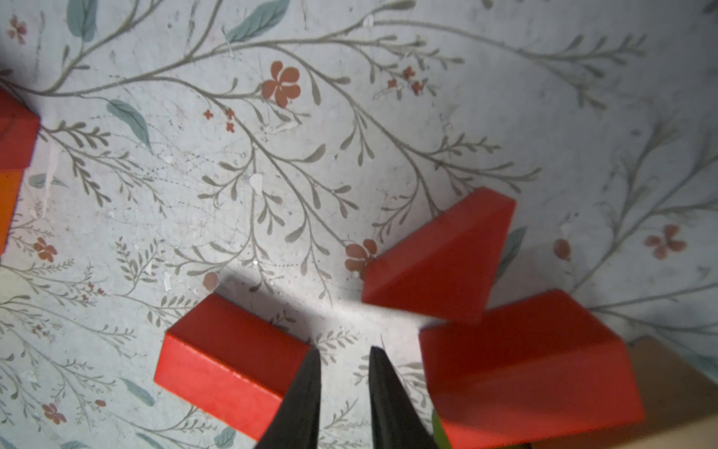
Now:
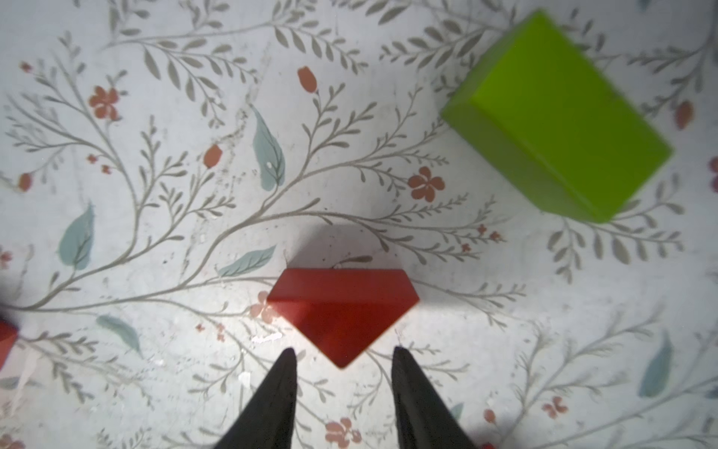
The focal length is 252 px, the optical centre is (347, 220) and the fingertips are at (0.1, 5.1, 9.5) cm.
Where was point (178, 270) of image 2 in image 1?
[183, 36]
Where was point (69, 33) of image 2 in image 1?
out of view
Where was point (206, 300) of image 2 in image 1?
[214, 77]
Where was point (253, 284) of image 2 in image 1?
[265, 52]
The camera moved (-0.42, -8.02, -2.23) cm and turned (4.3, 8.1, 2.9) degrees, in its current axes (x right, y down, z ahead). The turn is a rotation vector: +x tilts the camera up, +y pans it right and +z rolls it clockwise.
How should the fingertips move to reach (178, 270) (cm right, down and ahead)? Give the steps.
Match in image 1: (183, 36)
Lens distortion: small
With the camera's turn undone = (183, 36) rotated by (-4.3, -8.1, -2.9) degrees = (128, 55)
Shift in y = 55 − 270 = -215 px
Pixels from centre = 55 − 220 = -165 px
Depth = (focal length × move down − pixels from centre × move ahead) / shift = (252 × (-8.02) − (-165) × (-2.23)) / (-215) = (-2021.04 − 367.95) / (-215) = -2388.99 / (-215) = 11.1 cm
Right of the camera = (x − centre x) × depth / focal length = (178 − 347) × 11.1 / 252 = -7.4 cm
Down from the camera = (y − centre y) × depth / focal length = (270 − 220) × 11.1 / 252 = 2.2 cm
Offset = (right, down, depth) − fingertips = (-7.4, 2.2, 11.1) − (0.1, 5.1, 9.5) = (-7.5, -2.9, 1.6) cm
Between the fingers? no
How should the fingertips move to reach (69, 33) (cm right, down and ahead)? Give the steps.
Match in image 1: out of view, so can't triangulate
Depth by eye ≈ 10.1 cm
Right of the camera ≈ -11.2 cm
Down from the camera ≈ -7.0 cm
Offset = (right, down, depth) − fingertips = (-11.2, -7.0, 10.1) − (0.1, 5.1, 9.5) = (-11.3, -12.1, 0.6) cm
Between the fingers? no
